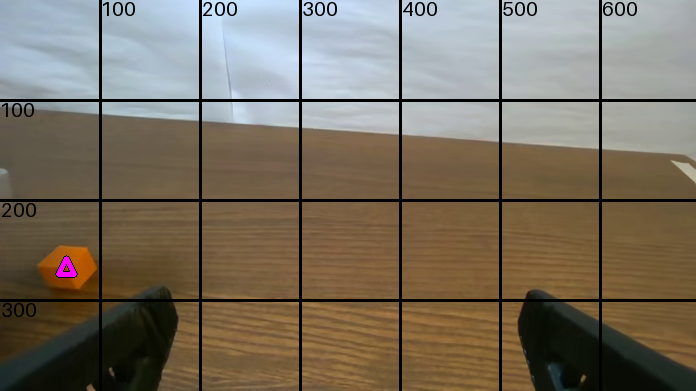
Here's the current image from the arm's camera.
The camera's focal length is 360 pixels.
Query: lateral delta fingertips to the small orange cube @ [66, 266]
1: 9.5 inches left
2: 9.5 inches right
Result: 1
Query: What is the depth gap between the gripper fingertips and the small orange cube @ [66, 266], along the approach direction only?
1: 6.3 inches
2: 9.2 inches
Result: 1
